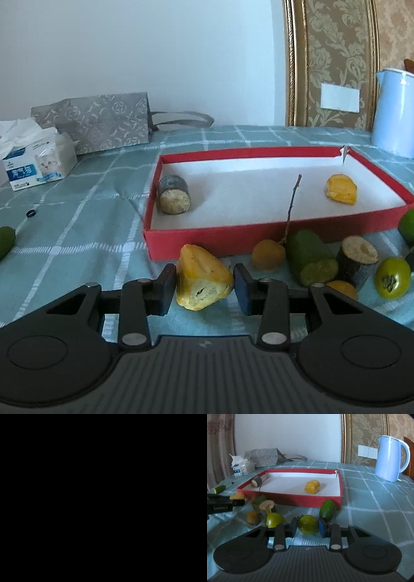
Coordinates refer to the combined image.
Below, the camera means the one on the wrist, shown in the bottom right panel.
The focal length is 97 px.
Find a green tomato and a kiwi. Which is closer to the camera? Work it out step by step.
Green tomato: pixel (308, 524), depth ≈ 13.0 cm
Kiwi: pixel (252, 517), depth ≈ 17.1 cm
Depths: 13.0 < 17.1
Closer to the camera: green tomato
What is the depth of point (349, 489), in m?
0.290
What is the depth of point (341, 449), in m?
0.626
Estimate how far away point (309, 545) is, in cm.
13.9
